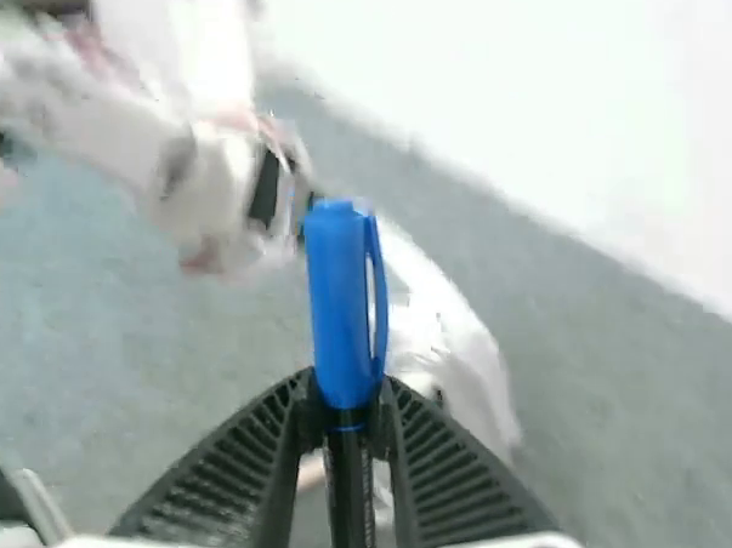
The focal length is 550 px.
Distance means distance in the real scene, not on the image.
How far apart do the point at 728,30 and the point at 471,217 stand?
10.07 inches

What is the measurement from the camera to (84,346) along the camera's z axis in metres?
0.419

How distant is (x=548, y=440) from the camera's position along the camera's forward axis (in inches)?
15.12

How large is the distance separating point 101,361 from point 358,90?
47.3 cm

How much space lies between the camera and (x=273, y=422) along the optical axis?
0.351 feet

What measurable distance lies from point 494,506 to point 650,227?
0.518 m

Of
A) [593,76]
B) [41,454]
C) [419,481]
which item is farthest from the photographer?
[593,76]

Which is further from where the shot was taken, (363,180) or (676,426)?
(363,180)

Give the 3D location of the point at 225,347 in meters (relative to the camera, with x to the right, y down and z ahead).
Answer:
(-0.107, 0.056, 0.421)

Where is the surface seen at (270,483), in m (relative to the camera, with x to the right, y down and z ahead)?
(-0.016, 0.034, 0.091)

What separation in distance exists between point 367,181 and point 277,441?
523mm

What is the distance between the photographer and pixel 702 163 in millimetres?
472

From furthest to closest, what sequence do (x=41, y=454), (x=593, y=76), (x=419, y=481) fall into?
(x=593, y=76) > (x=41, y=454) > (x=419, y=481)

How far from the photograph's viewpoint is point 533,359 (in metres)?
0.434

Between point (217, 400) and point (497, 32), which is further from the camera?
point (497, 32)

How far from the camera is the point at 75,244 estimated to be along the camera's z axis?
0.490m

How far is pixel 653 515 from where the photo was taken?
0.347 meters

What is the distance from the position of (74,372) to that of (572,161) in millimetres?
482

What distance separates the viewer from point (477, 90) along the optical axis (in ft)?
1.967

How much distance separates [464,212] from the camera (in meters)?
0.556

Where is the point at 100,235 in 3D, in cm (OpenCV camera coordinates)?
(-23.6, -3.4, 49.7)

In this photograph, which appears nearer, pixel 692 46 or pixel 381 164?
pixel 692 46

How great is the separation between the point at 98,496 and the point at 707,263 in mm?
536
